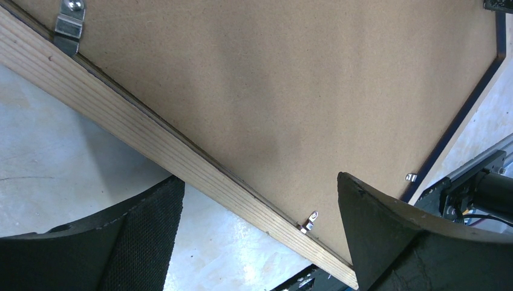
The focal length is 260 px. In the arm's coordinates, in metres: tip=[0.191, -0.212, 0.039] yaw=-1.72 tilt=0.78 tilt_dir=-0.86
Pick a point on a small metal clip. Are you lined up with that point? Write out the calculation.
Small metal clip: pixel (305, 227)
Going straight down, the gripper lands at: (241, 166)
Offset right in the image ≈ 0.060 m
Offset up in the image ≈ -0.069 m
Image right, in the arm's axes = (cos(yaw), sin(yaw)) = (cos(-1.72), sin(-1.72)) = (-0.149, -0.989)
Image up, in the arm's axes = (-sin(yaw), cos(yaw)) = (0.989, -0.149)
Move = offset right * image right + offset up * image up = 0.060 * (-0.149, -0.989) + (-0.069) * (0.989, -0.149) = (-0.077, -0.049) m
Target = tip + move = (0.191, -0.212) + (-0.077, -0.049) = (0.114, -0.261) m
Distance to move = sqrt((-0.077)^2 + (-0.049)^2) = 0.091 m
Lined up (within 0.02 m)? 0.091 >= 0.02, so no
